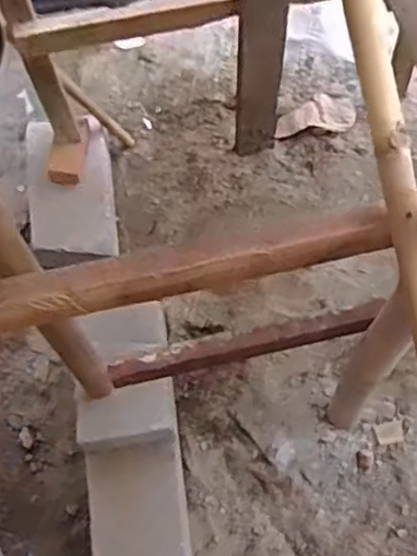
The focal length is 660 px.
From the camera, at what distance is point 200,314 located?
5.155 ft

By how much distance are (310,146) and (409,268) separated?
38.63 inches

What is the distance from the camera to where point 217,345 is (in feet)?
3.615

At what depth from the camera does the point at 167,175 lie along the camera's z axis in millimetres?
1763

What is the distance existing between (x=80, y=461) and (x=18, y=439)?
186mm

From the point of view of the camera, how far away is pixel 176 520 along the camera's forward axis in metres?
1.288

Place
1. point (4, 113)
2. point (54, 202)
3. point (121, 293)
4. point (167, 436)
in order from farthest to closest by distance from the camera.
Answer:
point (4, 113)
point (54, 202)
point (167, 436)
point (121, 293)

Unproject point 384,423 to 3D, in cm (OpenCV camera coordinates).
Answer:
(37.4, 30.7, 136.5)

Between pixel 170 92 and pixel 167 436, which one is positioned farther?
pixel 170 92

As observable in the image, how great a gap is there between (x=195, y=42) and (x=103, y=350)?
92.3 centimetres

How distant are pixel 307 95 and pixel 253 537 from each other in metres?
1.121

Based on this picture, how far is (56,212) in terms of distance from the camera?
1.703m

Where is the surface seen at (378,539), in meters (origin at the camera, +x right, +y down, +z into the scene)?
(0.341, 0.522, 1.265)

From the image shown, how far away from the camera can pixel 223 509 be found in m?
1.390

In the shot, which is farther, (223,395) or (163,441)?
(223,395)

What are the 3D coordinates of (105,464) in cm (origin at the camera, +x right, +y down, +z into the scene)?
(-20.8, 37.5, 130.0)

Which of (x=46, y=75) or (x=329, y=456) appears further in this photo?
(x=46, y=75)

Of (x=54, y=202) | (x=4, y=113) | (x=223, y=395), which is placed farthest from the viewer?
(x=4, y=113)

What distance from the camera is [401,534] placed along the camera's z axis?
1253 mm

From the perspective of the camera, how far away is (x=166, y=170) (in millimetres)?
1771

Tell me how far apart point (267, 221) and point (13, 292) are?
966 millimetres

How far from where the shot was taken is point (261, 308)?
57.72 inches

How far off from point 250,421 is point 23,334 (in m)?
0.624
